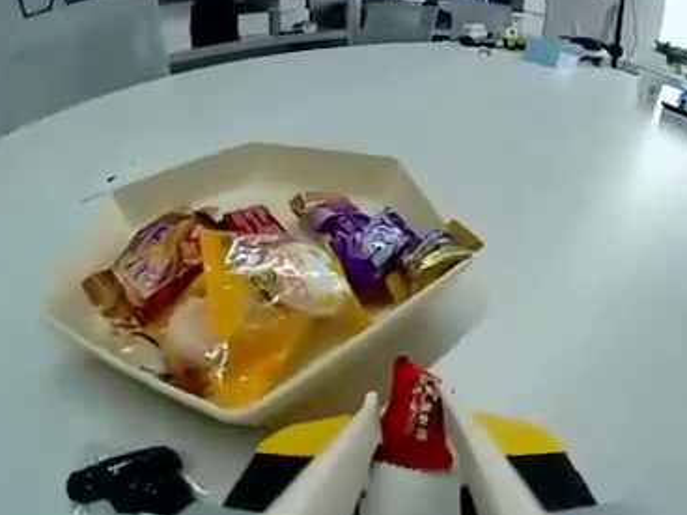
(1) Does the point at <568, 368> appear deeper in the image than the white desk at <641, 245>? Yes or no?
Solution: no
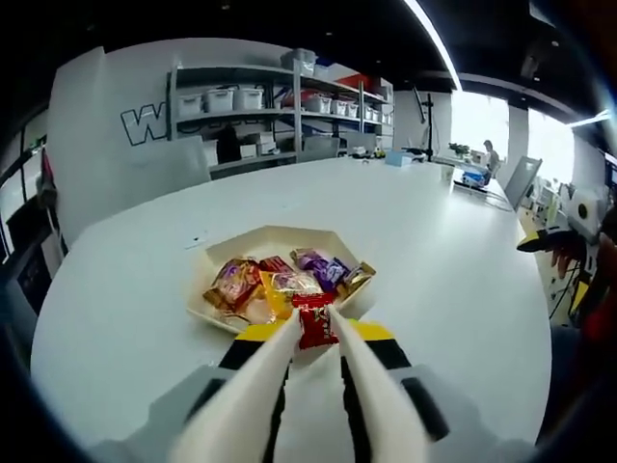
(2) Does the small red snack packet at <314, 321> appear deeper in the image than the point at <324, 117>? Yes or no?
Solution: no
